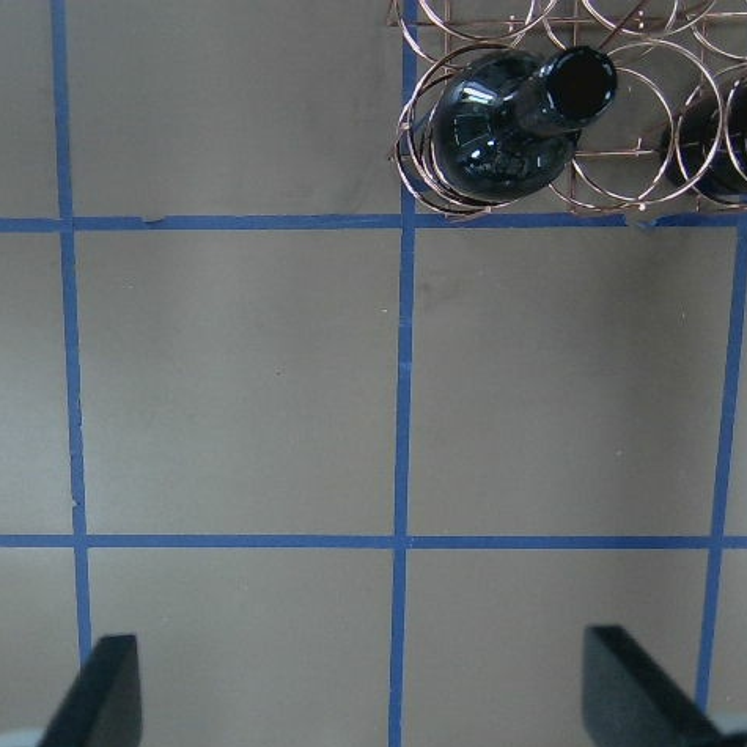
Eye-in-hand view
Could you tell me the side and height adjustment to line the gripper up with the bottle at (510, 117)?
[A] right 3.1 inches, up 6.2 inches
[B] right 3.1 inches, down 6.2 inches
[C] left 3.1 inches, down 6.2 inches
[D] left 3.1 inches, up 6.2 inches
A
How far should the end effector advance along its axis to be level with the bottle at (510, 117)?
[A] 14.4 inches
[B] 6.9 inches
[C] 3.3 inches
B
